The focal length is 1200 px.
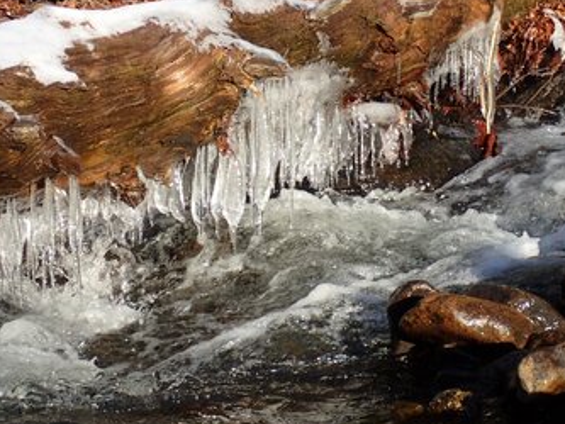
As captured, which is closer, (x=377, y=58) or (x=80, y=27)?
(x=80, y=27)

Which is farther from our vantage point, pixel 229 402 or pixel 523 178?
pixel 523 178

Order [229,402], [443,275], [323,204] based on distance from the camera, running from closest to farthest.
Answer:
1. [229,402]
2. [443,275]
3. [323,204]

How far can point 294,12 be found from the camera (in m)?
7.15

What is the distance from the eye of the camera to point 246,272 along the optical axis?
7.72m

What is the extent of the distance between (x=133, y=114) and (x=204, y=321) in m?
1.49

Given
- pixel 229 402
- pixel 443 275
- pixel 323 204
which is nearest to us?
pixel 229 402

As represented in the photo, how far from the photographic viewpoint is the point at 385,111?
8.64 metres

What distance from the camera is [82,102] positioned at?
5.87m

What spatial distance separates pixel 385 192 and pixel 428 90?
82 cm

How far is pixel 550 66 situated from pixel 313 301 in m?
4.60

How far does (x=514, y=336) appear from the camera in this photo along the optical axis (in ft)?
20.5

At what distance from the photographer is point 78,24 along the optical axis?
5.99 metres

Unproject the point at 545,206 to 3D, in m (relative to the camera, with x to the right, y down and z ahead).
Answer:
(1.83, -0.04, 8.44)

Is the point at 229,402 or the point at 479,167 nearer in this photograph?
the point at 229,402

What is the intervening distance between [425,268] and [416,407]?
6.09ft

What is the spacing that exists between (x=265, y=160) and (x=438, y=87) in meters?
2.45

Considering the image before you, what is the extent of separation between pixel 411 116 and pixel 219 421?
3.96 metres

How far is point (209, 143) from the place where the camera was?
6.75m

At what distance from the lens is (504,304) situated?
253 inches

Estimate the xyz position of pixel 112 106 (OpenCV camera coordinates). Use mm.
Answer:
(-861, -538, 6043)

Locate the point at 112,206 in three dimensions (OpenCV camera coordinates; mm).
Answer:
(-907, -32, 6370)

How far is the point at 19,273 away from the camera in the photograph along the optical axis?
6620mm
